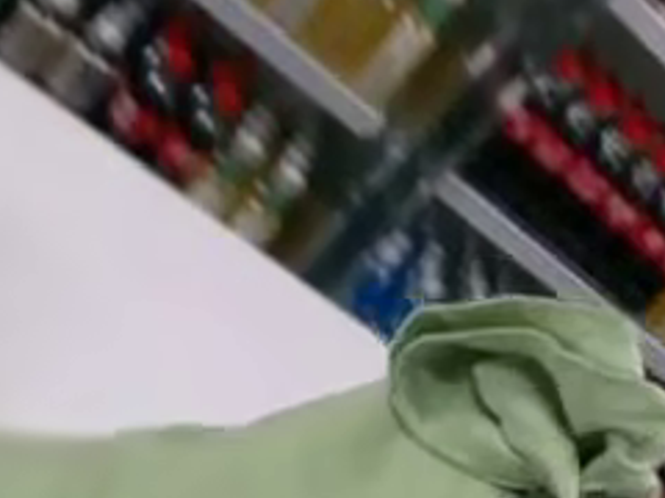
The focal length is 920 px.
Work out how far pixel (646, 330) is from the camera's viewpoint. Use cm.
141.4 centimetres.
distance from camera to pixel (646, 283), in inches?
About 54.9 inches from the camera.
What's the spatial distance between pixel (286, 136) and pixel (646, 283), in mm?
They're about 604 millimetres apart.
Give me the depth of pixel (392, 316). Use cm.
Looks like 138.4 centimetres.
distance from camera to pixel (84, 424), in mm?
The depth is 374 millimetres.
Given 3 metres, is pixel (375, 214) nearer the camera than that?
yes
